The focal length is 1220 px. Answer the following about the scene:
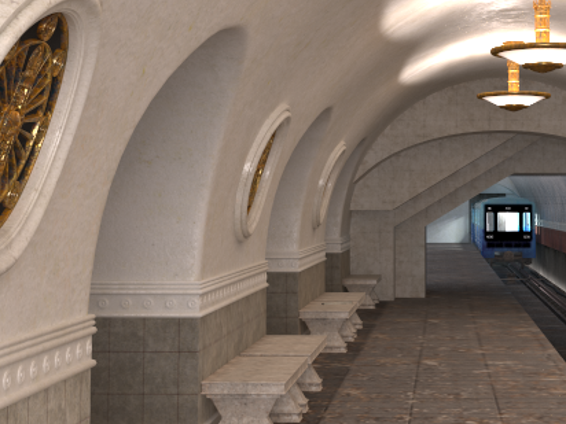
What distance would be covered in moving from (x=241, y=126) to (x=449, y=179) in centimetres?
1403

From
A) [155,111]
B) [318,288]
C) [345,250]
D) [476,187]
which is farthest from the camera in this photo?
[476,187]

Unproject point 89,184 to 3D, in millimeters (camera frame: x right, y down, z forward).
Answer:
(-906, -135, 5894)

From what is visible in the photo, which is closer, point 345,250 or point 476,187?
point 345,250

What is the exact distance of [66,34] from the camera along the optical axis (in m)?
4.76

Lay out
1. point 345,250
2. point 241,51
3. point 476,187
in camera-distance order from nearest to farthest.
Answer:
point 241,51 → point 345,250 → point 476,187

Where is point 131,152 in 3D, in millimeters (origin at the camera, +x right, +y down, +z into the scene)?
(-1070, -426, 8800)

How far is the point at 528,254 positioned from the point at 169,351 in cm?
4024

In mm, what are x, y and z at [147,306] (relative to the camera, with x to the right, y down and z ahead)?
(-957, 670, 8947)

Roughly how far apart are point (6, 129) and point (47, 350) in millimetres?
1340

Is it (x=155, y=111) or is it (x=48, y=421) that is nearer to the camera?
(x=48, y=421)

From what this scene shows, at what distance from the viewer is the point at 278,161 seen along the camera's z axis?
1168 cm

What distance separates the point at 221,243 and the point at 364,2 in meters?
2.29

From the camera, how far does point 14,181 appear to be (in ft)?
15.8

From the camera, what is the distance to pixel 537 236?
160 ft

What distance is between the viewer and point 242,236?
10.3m

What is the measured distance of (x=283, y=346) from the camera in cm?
1115

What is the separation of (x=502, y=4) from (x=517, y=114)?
26.3ft

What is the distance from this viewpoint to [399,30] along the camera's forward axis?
12.5 meters

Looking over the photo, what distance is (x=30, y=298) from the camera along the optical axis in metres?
5.32

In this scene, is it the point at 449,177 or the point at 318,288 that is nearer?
the point at 318,288

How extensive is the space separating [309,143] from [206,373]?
18.3ft

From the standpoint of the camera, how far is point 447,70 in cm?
1838
